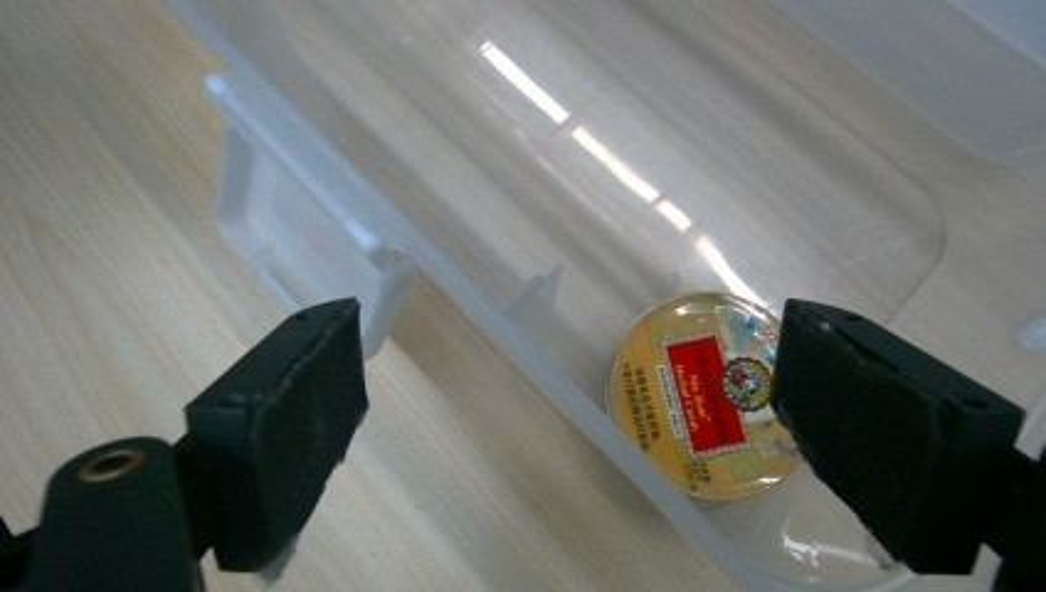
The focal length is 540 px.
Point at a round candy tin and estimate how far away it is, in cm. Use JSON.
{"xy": [687, 393], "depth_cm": 17.8}
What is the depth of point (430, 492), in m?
0.197
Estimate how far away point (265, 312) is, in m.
0.214
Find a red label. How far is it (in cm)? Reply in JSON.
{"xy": [694, 358], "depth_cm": 18.2}
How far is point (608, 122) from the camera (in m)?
0.235
